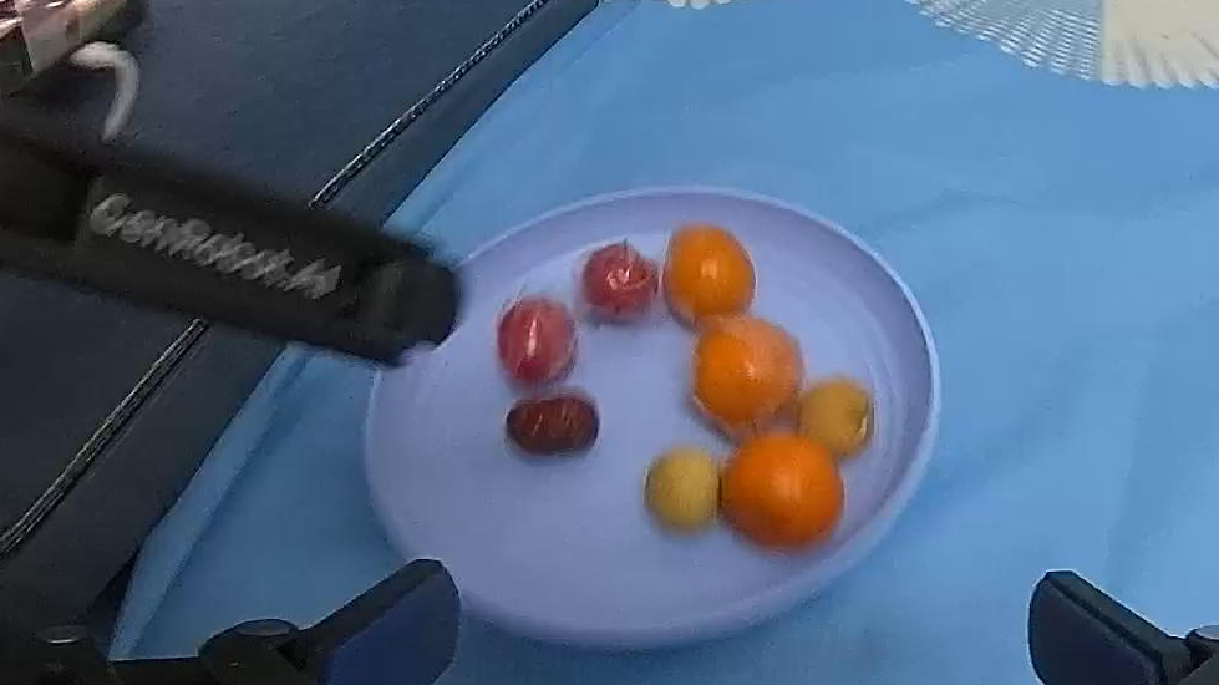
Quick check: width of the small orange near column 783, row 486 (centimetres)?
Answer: 3.7 centimetres
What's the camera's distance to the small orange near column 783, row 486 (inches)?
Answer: 10.7 inches
